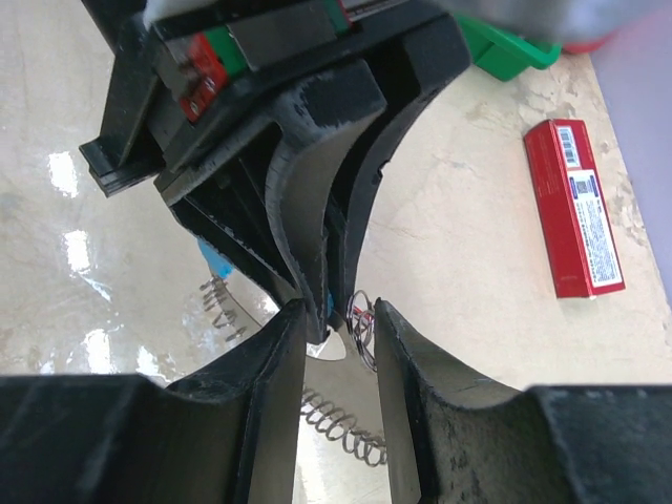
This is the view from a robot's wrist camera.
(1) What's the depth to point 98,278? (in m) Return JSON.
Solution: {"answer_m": 0.323}
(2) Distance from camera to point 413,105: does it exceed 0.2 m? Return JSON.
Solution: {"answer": false}
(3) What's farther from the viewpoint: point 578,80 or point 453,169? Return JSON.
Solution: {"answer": "point 578,80"}
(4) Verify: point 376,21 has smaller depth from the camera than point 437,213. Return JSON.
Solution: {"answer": true}
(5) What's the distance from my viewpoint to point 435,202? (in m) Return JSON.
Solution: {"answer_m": 0.418}
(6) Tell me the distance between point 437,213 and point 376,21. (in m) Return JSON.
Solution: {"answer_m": 0.349}
